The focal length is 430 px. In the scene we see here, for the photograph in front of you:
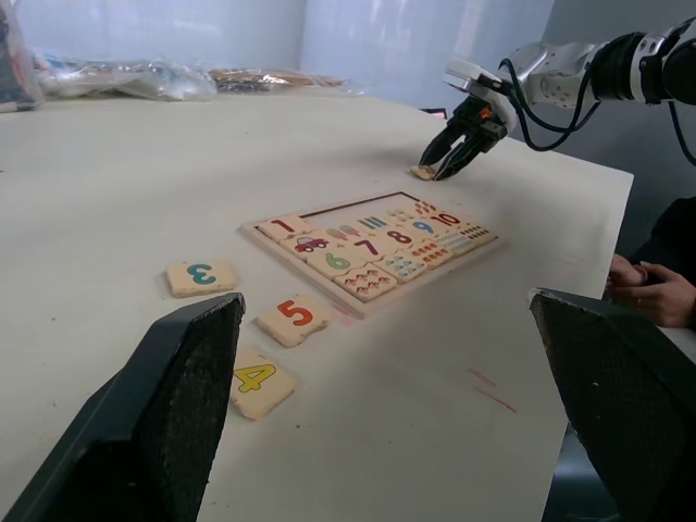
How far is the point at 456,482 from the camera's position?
0.168 metres

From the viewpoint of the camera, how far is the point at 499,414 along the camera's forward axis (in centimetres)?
20.4

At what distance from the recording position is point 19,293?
8.54 inches

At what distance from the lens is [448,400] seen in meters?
0.206

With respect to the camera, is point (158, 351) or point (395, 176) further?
point (395, 176)

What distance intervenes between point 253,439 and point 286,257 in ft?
0.465

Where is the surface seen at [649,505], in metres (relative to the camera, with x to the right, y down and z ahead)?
(0.045, 0.037, 0.064)

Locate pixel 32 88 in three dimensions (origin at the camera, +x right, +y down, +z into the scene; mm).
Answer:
(-342, -185, 464)

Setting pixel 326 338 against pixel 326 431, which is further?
pixel 326 338

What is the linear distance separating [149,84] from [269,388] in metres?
0.564

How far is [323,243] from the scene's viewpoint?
1.025 ft

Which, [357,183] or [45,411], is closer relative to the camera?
[45,411]

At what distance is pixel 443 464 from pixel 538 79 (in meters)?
0.455

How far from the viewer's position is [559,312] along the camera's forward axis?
9.1cm

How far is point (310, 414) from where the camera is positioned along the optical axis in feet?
0.605

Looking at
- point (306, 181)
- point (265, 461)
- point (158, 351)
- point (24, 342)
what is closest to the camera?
point (158, 351)

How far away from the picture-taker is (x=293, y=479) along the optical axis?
6.21 inches

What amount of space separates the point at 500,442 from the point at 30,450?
0.184 metres

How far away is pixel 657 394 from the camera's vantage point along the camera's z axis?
0.062 metres

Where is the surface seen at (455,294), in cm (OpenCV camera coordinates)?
(7.3, 2.4, 29.2)

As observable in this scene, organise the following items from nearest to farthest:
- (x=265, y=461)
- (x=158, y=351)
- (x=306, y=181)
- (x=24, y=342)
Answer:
(x=158, y=351) < (x=265, y=461) < (x=24, y=342) < (x=306, y=181)

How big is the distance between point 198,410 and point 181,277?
18.8 centimetres

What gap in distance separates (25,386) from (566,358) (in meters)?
0.195
